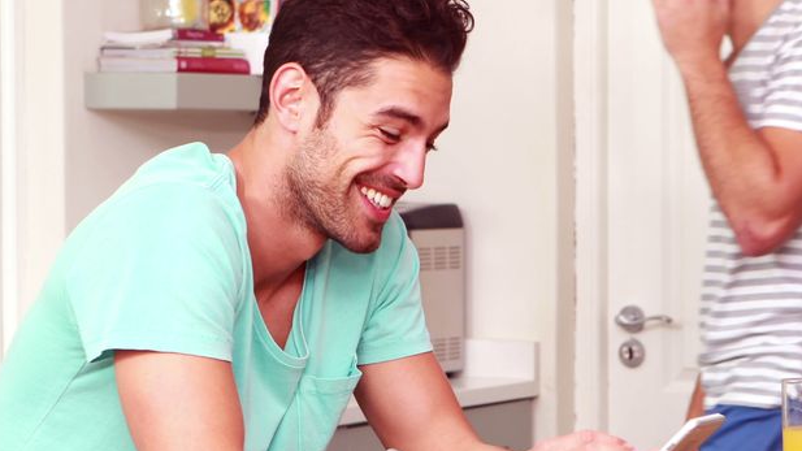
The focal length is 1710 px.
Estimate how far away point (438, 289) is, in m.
3.47
